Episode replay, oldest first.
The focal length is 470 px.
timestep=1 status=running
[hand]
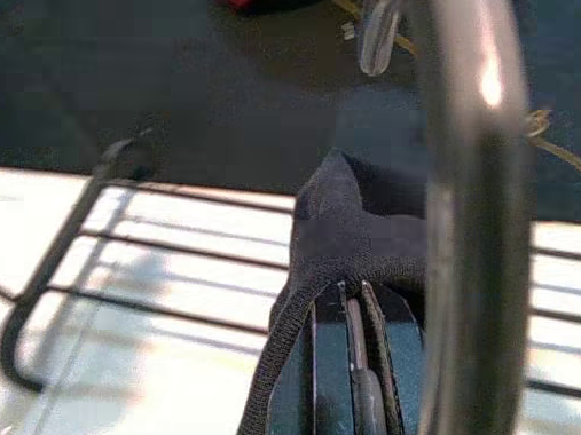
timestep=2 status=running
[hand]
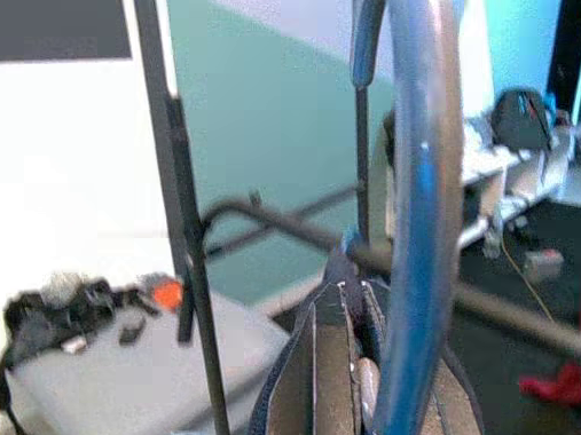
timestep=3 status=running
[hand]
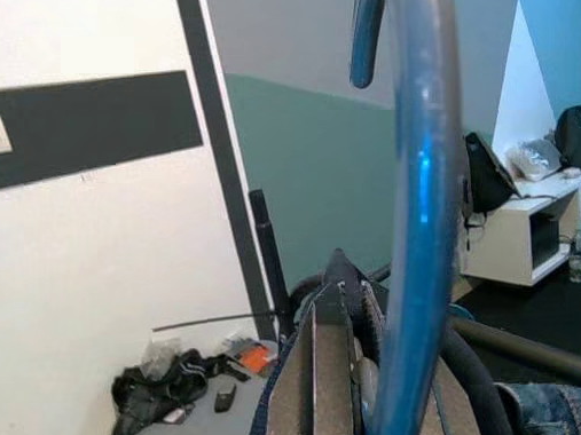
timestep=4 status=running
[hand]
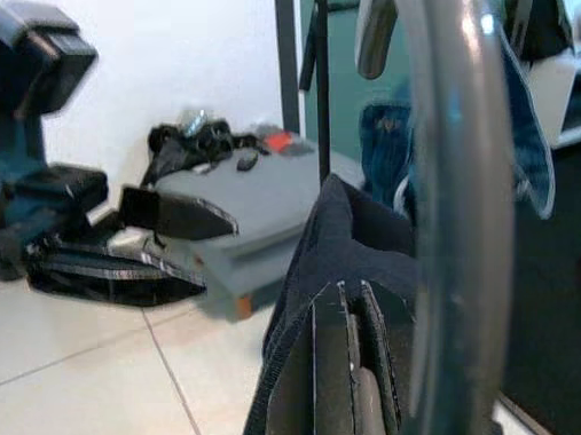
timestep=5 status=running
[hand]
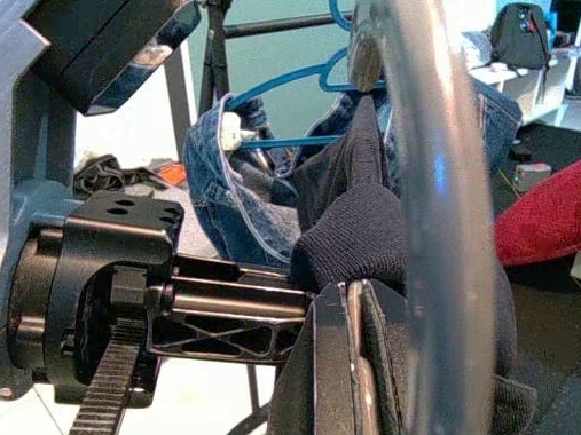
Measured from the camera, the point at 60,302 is 12.6 cm away.
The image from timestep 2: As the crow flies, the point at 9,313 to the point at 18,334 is 7.1 cm.
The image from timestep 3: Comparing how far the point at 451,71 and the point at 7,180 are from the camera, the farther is the point at 7,180.
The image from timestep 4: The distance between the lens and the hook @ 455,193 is 5.7 cm.
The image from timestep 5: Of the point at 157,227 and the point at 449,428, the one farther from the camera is the point at 157,227.
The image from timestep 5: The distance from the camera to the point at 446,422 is 5.9 cm.
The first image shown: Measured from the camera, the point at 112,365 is 80.1 cm away.
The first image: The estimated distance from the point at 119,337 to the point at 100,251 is 18.6 cm.
